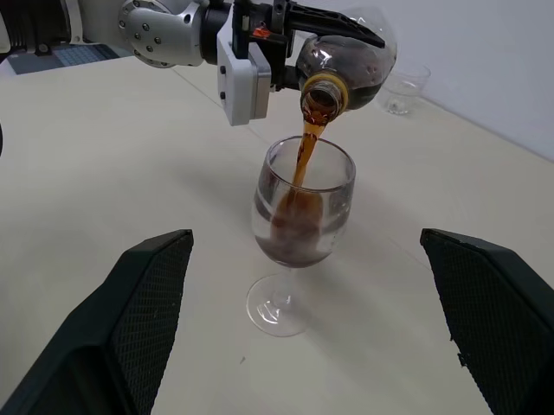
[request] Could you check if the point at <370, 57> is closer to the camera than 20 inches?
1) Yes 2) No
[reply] 1
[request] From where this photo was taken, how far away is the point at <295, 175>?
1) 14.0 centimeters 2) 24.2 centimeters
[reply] 2
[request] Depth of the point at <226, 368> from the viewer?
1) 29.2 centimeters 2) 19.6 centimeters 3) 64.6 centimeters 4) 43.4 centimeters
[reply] 1
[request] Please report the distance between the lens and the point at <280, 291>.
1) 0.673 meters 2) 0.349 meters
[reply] 2
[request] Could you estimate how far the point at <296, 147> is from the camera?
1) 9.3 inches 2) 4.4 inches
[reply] 1
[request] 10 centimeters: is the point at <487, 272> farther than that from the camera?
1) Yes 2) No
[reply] 2
